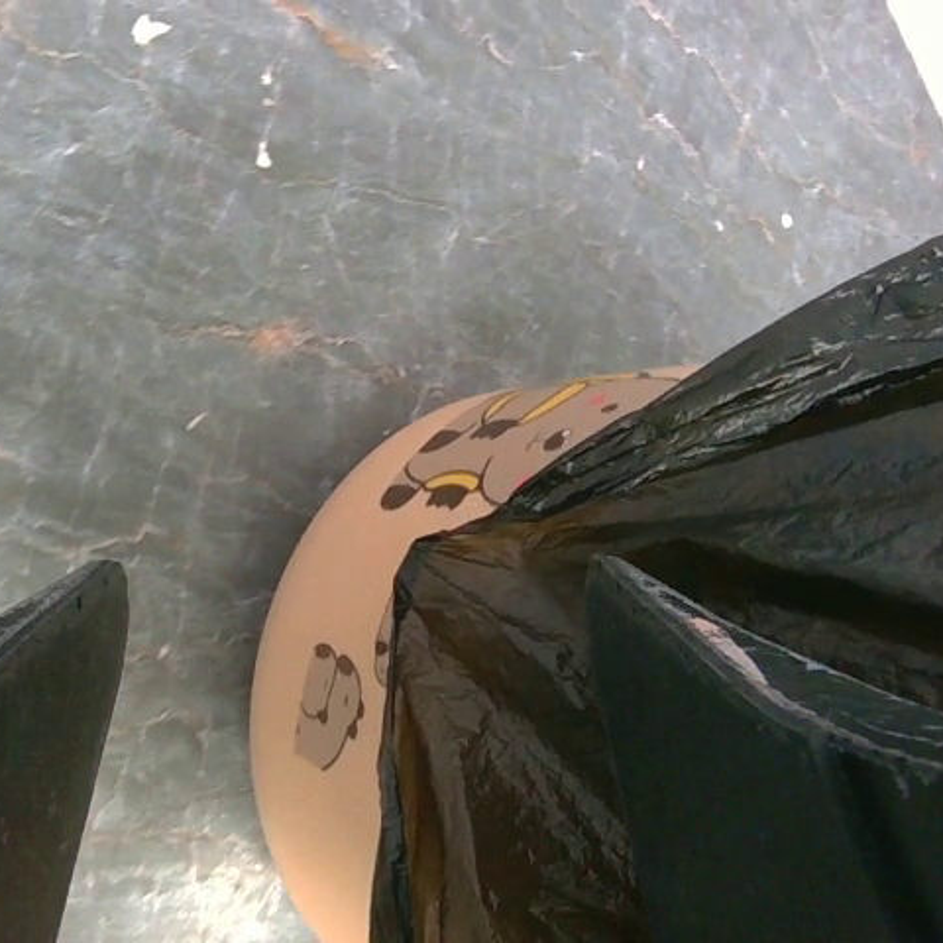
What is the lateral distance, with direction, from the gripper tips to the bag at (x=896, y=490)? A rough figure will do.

Right by 9 centimeters

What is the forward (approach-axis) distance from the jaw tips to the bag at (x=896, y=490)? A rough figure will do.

1 centimeter

